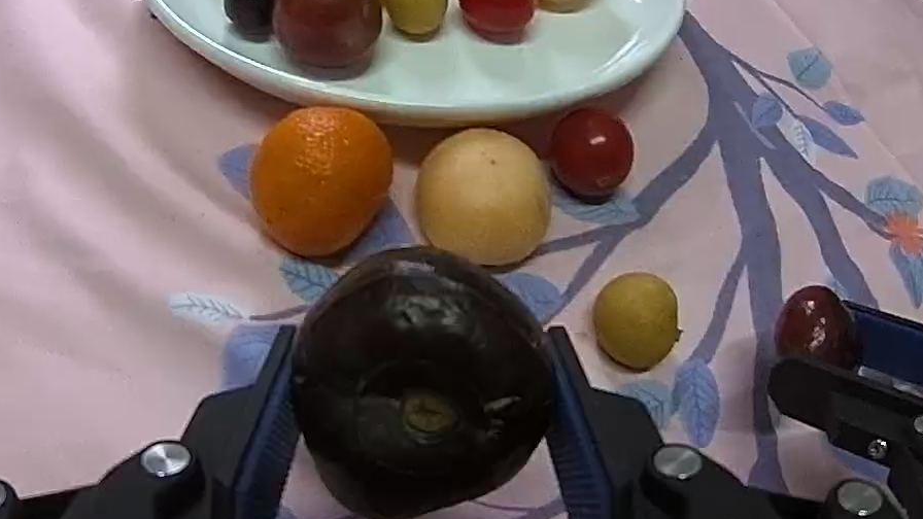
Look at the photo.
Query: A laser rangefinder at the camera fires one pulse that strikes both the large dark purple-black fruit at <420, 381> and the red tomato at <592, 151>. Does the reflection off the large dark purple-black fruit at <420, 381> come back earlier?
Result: Yes.
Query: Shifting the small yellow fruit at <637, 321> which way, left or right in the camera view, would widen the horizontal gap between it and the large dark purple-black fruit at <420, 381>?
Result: Right.
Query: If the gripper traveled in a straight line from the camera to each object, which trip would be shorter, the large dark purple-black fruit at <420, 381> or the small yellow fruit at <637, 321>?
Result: The large dark purple-black fruit.
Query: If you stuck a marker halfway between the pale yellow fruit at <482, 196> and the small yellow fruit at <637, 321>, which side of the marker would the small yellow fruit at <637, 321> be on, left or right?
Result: Right.
